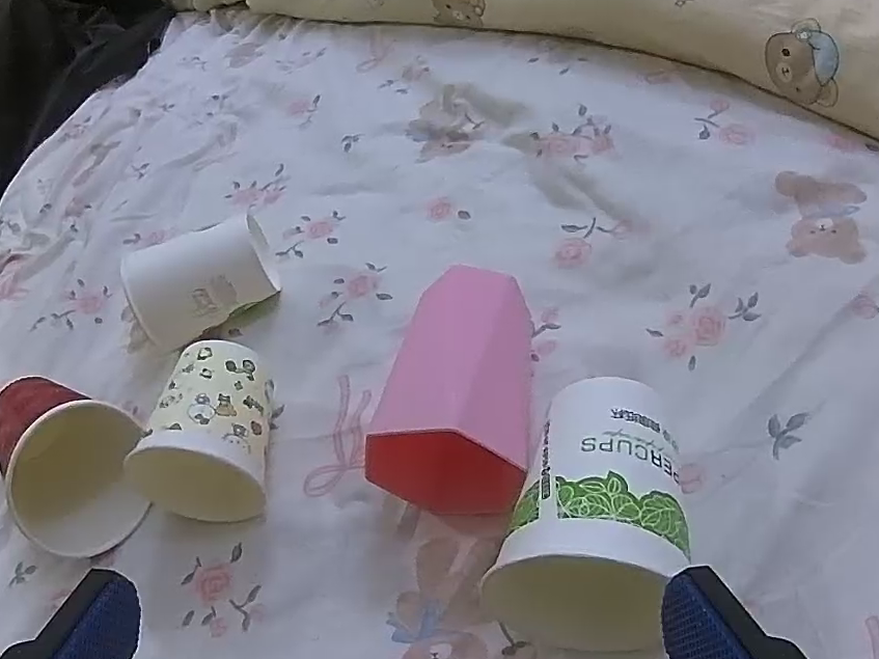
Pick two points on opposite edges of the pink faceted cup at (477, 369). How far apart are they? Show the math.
Physical size ≈ 10.9 cm
Edge pixels: (424, 511), (512, 277)
Size in the image = √((512 - 424)² + (511 - 277)²) = 250 px
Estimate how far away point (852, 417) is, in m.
0.214
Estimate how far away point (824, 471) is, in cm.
21.0
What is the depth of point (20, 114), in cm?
71.3
